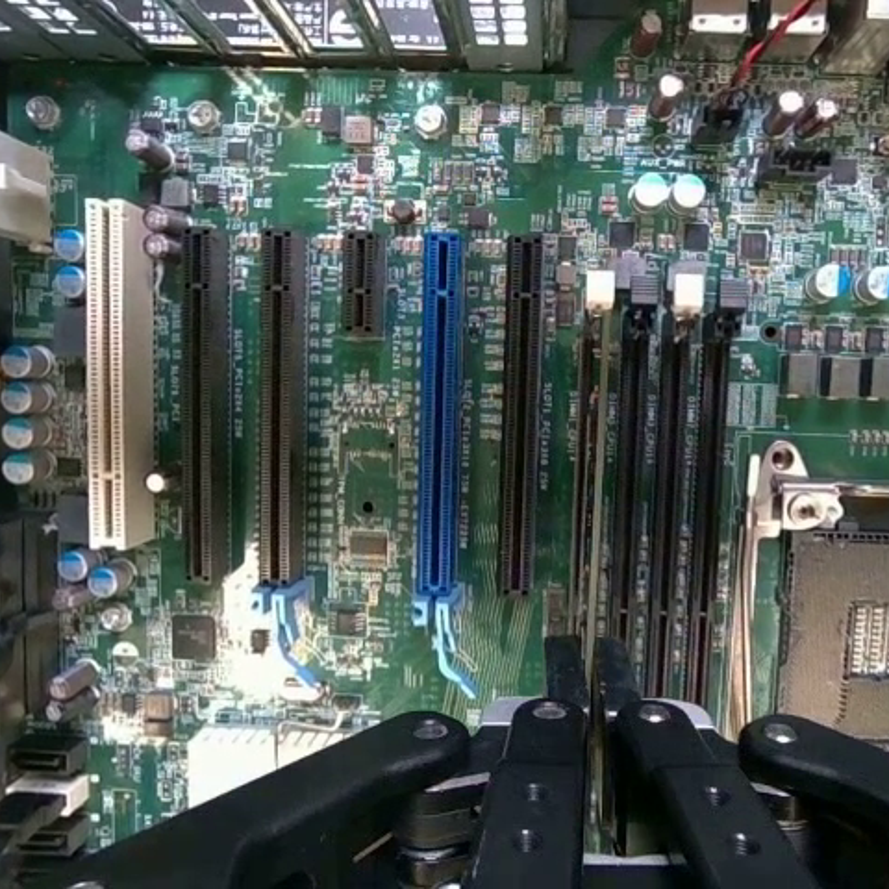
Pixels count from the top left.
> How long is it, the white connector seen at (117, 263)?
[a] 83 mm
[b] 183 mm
[a]
